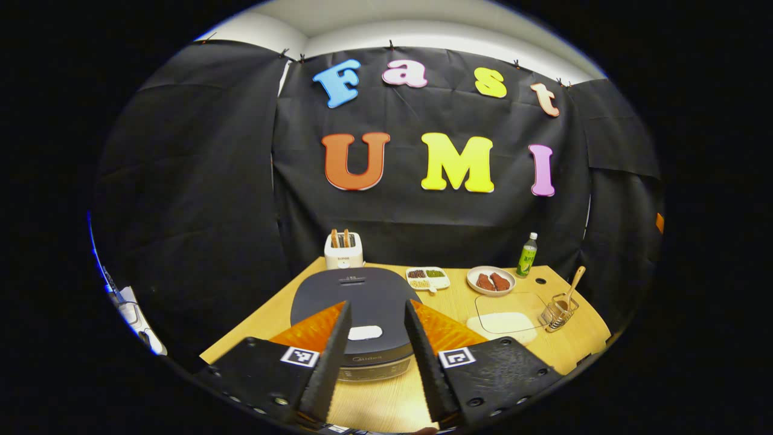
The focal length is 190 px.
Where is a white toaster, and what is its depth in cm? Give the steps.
Location: (343, 249)
Endpoints: (324, 252), (362, 248)
Size in the image = √((362 − 324)² + (252 − 248)²) = 38 px
True size ≈ 12.6 cm
Distance = focal length × true size / size in the image = 190 × 12.6 / 38 = 63.0 cm
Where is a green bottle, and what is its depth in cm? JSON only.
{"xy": [526, 255], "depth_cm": 62.3}
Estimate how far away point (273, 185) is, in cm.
88.4
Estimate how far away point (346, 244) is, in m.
0.65
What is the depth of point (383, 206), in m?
0.90
